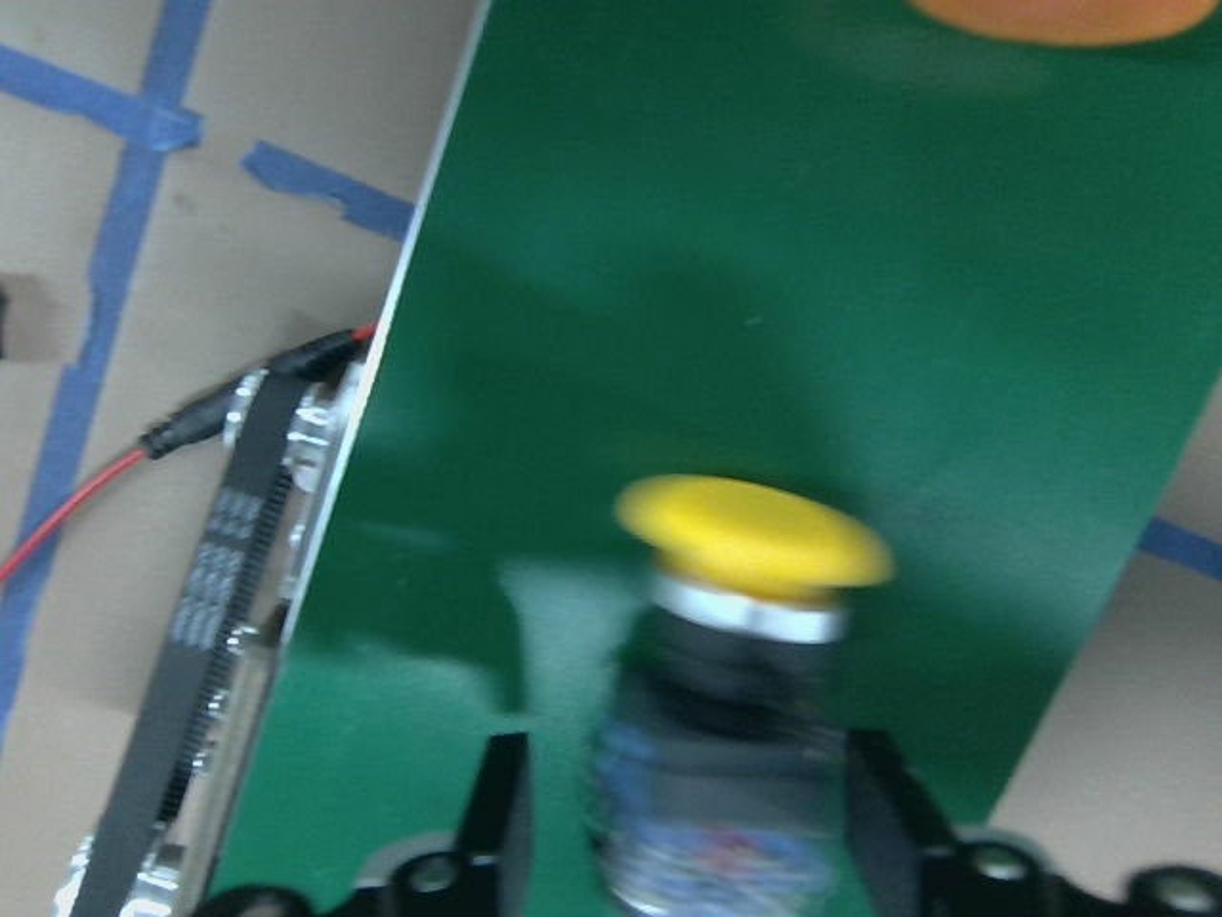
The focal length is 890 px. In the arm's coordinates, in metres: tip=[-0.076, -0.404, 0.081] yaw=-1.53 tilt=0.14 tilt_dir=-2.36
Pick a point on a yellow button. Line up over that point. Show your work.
Yellow button: pixel (749, 543)
Going straight down, the gripper lands at: (685, 779)
Gap right in the image ~ 0.013 m
Gap up in the image ~ 0.043 m
Image right, in the arm's axes = (cos(yaw), sin(yaw)) = (cos(-1.53), sin(-1.53)) = (0.041, -0.999)
Image up, in the arm's axes = (-sin(yaw), cos(yaw)) = (0.999, 0.041)
Move = gap right * image right + gap up * image up = 0.013 * (0.041, -0.999) + 0.043 * (0.999, 0.041) = (0.043, -0.011) m
Goal = tip + move = (-0.076, -0.404) + (0.043, -0.011) = (-0.033, -0.415) m
Length of the move = sqrt(0.043**2 + (-0.011)**2) = 0.044 m
Lined up to begin with (within 0.02 m)? 0.044 >= 0.02, so no
